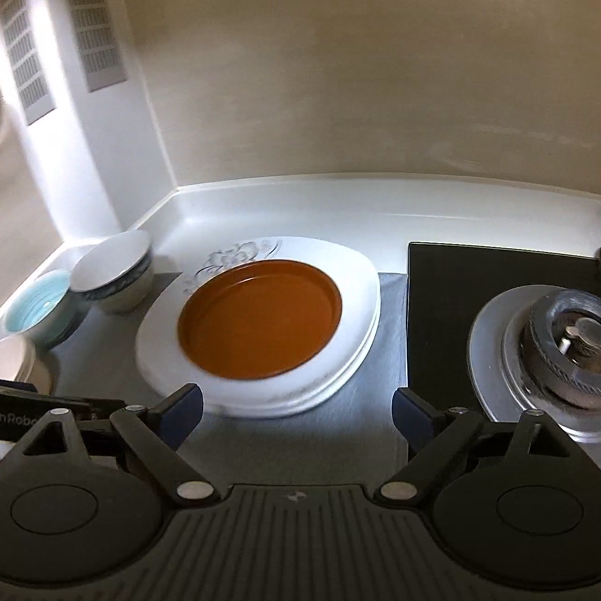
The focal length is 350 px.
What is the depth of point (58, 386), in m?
0.30
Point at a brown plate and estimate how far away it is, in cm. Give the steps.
Position in the image: (258, 320)
Endpoints: (181, 346), (339, 293)
Span in pixels = √((339 - 181)² + (346 - 293)²) = 167 px
Real span ≈ 14.6 cm
Depth = focal length × real span / span in pixels = 350 × 14.6 / 167 = 30.6 cm
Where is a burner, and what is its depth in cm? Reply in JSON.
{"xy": [554, 349], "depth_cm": 19.9}
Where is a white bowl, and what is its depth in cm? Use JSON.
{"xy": [107, 268], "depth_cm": 39.4}
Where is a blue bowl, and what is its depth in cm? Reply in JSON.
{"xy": [52, 324], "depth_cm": 32.8}
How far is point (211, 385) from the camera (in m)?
0.25
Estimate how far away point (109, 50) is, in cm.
31.5
